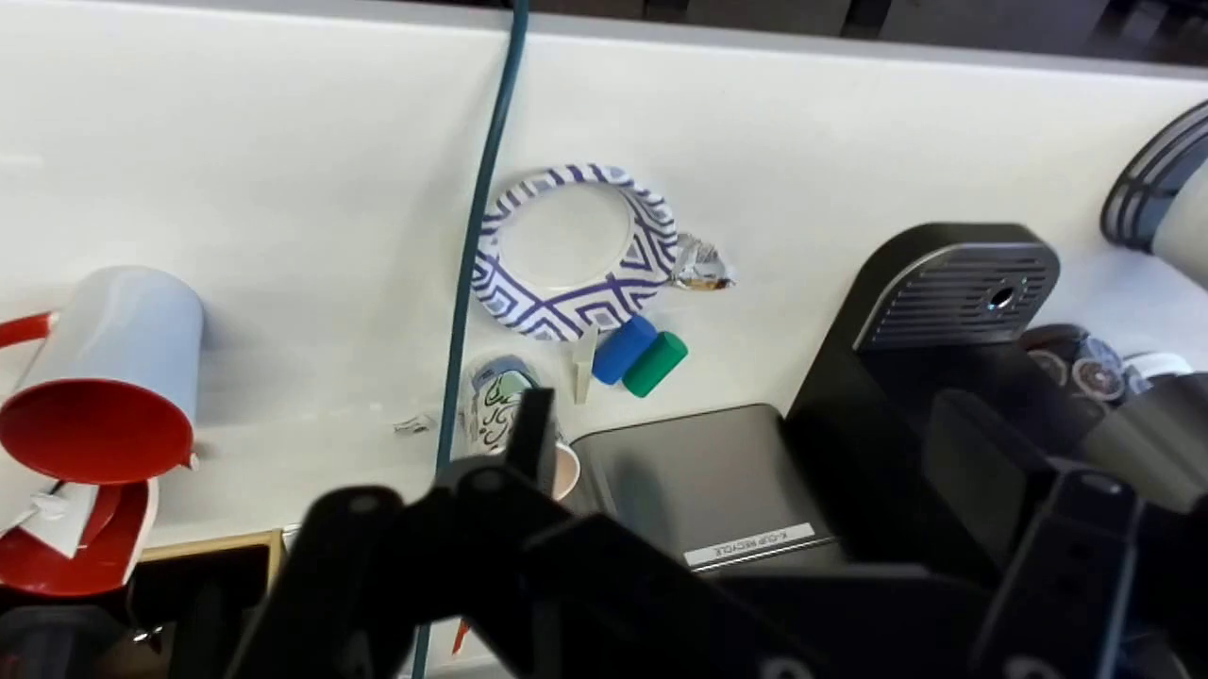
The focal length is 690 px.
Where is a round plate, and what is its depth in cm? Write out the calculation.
Position in the image: (551, 312)
Edges: (481, 236), (671, 269)
Apparent span = sqrt((671 - 481)^2 + (269 - 236)^2) = 193 px
True span: about 14.4 cm
Distance from the camera = focal length * true span / apparent span = 690 * 14.4 / 193 = 51.5 cm
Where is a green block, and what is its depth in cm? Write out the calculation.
Position in the image: (664, 355)
Edges: (629, 390), (679, 337)
Apparent span = sqrt((679 - 629)^2 + (390 - 337)^2) = 73 px
True span: about 6.6 cm
Distance from the camera = focal length * true span / apparent span = 690 * 6.6 / 73 = 62.4 cm
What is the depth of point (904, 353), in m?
0.654
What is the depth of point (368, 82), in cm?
40.6
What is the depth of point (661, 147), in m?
0.487
